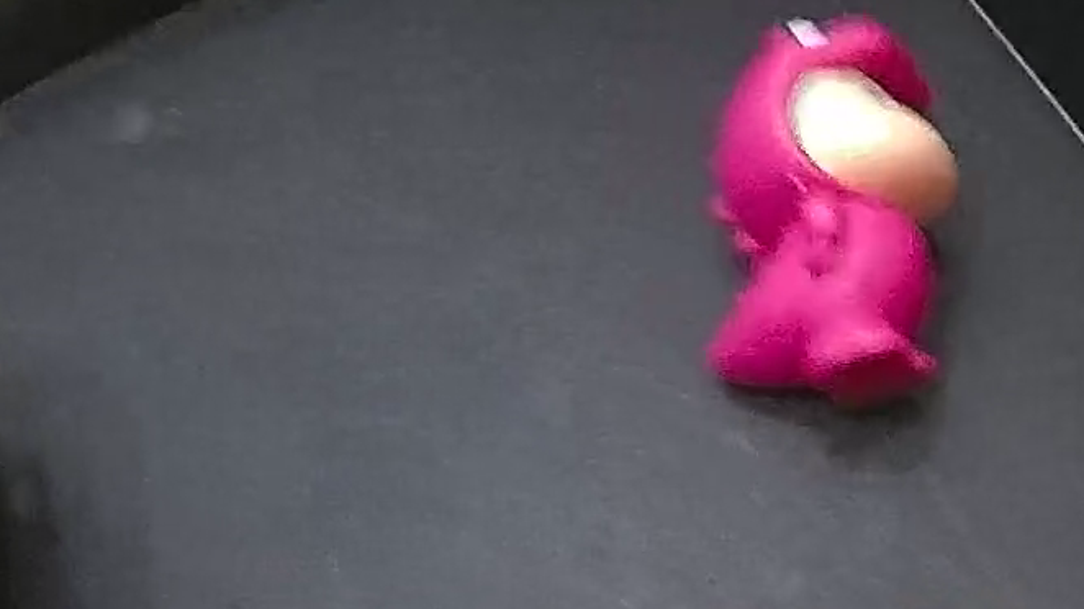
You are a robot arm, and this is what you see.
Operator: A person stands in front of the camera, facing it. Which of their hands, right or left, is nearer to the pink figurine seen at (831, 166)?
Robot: left
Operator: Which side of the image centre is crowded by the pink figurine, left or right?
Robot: right
